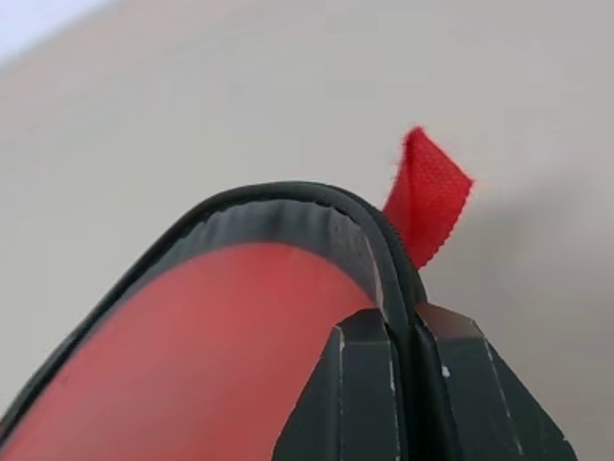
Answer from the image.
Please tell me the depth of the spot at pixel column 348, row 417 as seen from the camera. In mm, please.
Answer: 67 millimetres, roughly.
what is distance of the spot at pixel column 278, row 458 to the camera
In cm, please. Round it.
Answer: Estimated at 6 centimetres.
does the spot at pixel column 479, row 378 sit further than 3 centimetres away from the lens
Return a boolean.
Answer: true
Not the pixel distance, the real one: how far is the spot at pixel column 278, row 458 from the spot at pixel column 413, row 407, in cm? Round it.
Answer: Roughly 2 centimetres.
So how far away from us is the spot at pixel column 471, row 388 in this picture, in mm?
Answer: 69 millimetres or so.
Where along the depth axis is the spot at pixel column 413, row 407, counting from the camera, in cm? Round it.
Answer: It's roughly 7 centimetres from the lens.
